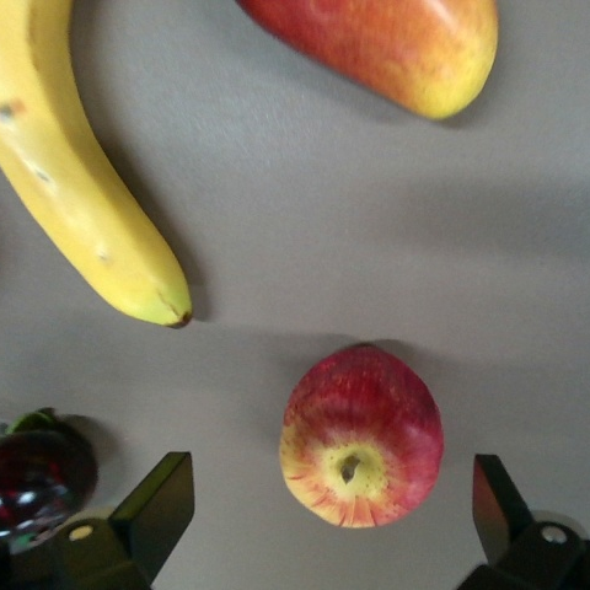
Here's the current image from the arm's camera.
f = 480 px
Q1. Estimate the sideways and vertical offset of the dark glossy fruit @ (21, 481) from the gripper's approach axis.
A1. The sideways and vertical offset from the gripper's axis to the dark glossy fruit @ (21, 481) is 15.3 centimeters to the left and 2.9 centimeters down.

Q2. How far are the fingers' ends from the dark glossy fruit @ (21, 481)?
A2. The dark glossy fruit @ (21, 481) is 16.6 centimeters away.

